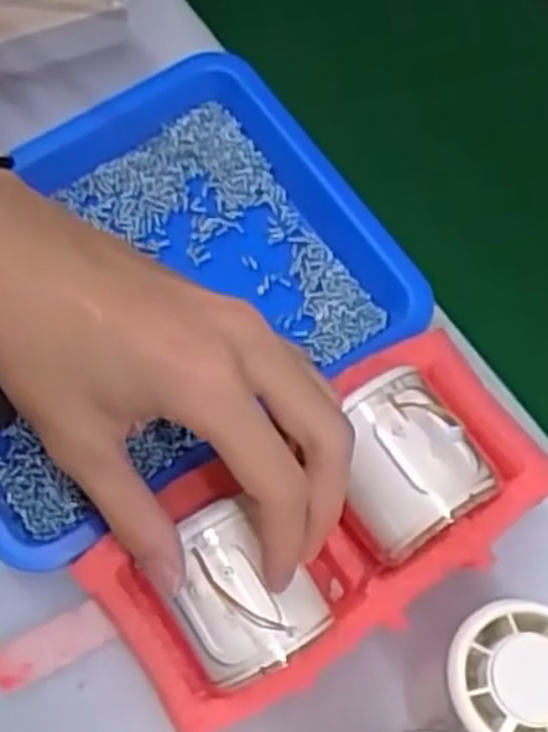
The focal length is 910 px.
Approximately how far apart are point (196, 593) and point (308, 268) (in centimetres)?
17.9

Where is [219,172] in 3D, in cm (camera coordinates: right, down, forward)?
(-2.7, -9.2, 44.8)

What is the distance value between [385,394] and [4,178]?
157 mm

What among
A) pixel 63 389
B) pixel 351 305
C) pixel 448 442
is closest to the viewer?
pixel 63 389

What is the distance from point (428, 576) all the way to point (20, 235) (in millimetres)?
196

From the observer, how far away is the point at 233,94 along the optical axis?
45.3cm

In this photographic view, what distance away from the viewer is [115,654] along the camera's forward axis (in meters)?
0.364

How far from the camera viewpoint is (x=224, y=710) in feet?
1.052

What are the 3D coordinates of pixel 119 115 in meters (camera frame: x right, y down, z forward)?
(-0.074, -0.119, 0.443)

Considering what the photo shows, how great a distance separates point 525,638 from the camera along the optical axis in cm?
32.8

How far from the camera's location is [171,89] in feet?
1.477

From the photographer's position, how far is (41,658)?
0.355 meters

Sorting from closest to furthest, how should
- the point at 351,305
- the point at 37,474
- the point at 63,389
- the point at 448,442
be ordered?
the point at 63,389
the point at 448,442
the point at 37,474
the point at 351,305

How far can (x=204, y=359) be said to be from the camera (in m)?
0.271

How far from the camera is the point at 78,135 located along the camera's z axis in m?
0.432

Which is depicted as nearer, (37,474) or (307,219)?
(37,474)

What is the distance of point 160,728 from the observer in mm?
354

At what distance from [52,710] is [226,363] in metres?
0.175

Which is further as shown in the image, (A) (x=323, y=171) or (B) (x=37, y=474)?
(A) (x=323, y=171)

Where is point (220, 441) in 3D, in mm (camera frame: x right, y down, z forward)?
(-16, 23, 277)

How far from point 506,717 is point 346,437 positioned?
11.5cm

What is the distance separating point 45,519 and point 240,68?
0.232m
